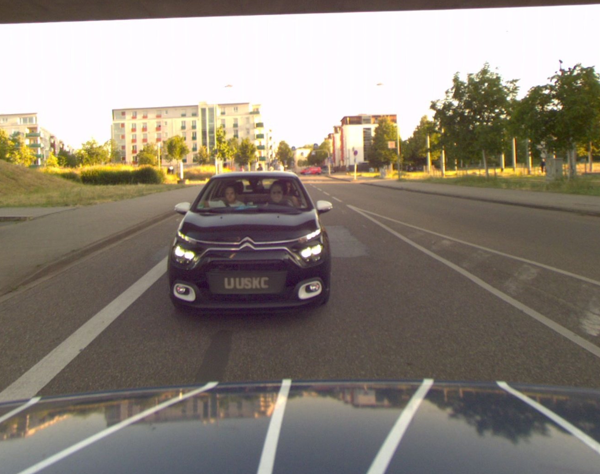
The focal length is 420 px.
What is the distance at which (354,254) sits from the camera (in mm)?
7837

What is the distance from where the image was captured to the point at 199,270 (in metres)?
3.92

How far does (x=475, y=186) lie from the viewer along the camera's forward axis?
24.0 m

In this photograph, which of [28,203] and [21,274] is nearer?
[21,274]

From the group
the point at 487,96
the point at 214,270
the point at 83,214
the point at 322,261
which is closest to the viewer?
the point at 214,270

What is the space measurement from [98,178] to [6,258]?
29.8 meters

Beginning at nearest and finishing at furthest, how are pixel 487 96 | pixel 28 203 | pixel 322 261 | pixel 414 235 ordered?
pixel 322 261 → pixel 414 235 → pixel 28 203 → pixel 487 96

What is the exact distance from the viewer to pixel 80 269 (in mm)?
6982

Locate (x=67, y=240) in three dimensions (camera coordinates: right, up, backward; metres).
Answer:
(-4.94, -0.06, -8.88)

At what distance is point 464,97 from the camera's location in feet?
91.0

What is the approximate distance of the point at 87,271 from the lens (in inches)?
271

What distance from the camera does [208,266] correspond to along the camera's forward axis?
390cm

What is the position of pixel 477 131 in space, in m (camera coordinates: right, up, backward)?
(10.50, 6.28, -24.40)

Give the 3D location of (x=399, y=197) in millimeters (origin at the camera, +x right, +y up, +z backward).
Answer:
(4921, 2034, -20773)

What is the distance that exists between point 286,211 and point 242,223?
126 cm

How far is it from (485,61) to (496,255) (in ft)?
73.6

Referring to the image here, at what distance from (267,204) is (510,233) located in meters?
6.68

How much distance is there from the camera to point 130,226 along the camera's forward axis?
35.3ft

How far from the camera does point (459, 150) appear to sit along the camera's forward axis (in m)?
27.7

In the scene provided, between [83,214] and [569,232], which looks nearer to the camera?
[569,232]

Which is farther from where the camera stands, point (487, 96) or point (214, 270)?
point (487, 96)

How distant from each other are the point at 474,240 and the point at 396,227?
6.93 feet

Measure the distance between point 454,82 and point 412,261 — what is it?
79.2 feet
